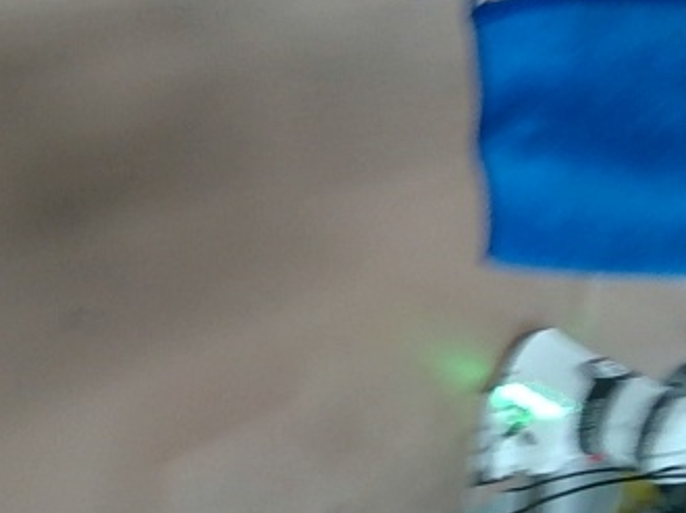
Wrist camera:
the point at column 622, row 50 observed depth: 407 millimeters
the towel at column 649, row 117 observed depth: 409 millimeters
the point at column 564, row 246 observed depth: 432 millimeters
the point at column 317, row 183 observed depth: 762 millimeters
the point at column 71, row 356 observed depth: 619 millimeters
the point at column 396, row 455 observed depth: 982 millimeters
